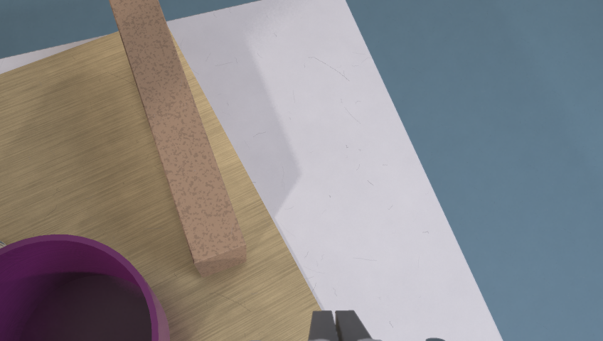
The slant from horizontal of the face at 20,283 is 85 deg.
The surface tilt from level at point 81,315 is 0 deg.
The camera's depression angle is 69 deg.
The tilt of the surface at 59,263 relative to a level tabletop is 85 deg.
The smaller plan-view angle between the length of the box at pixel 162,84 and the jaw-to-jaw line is 69 deg.
